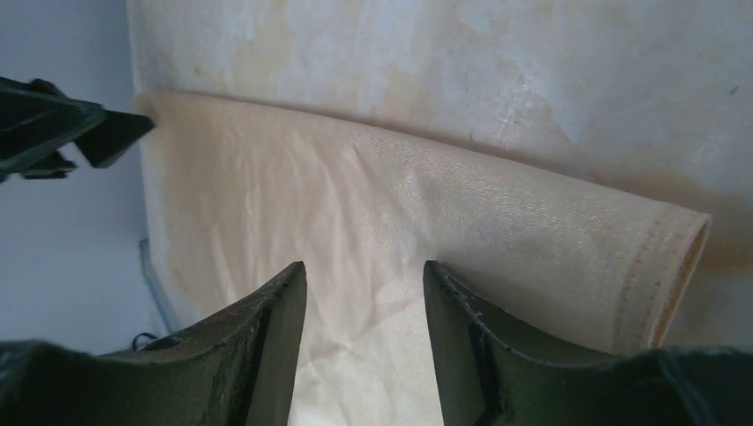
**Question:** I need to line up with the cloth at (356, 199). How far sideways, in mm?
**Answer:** left: 5 mm

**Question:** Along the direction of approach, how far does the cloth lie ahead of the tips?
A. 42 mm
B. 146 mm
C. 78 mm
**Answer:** A. 42 mm

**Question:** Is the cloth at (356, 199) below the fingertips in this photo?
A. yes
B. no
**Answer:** B. no

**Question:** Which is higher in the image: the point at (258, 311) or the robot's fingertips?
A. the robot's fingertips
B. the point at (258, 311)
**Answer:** A. the robot's fingertips

